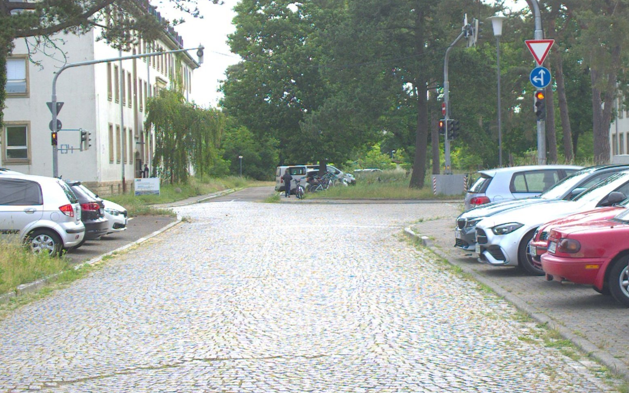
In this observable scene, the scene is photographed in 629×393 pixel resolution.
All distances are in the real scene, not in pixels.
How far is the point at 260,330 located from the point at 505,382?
3.45 metres

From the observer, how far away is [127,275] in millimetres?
20673

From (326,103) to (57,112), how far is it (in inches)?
619

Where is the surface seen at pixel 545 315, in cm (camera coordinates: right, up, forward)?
(239, -122, 1440)

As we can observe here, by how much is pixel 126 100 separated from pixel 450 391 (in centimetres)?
7123

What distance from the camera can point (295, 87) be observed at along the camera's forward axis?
7849 centimetres

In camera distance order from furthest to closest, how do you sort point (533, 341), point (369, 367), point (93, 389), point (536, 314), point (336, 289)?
point (336, 289), point (536, 314), point (533, 341), point (369, 367), point (93, 389)

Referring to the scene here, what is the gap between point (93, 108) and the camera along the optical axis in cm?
7259

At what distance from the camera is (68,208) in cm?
2374

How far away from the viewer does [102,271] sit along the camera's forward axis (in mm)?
22050

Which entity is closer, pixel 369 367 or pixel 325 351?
pixel 369 367

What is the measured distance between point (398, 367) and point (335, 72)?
59.8 metres

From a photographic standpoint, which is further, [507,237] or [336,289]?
[507,237]

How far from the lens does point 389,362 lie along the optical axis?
10947 mm

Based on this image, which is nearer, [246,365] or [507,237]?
[246,365]

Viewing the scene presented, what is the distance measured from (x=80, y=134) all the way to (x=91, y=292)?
5583 centimetres

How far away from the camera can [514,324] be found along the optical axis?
1399cm

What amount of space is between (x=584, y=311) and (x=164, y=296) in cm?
501

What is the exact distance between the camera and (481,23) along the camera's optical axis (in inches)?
2173

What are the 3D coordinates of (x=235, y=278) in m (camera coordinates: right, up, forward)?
(-1.07, -1.10, 19.00)

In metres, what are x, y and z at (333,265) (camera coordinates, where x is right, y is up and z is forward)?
(0.30, -1.05, 21.30)

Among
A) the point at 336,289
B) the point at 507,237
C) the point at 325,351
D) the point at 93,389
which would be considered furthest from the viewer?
the point at 507,237

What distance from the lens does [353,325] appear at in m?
13.3
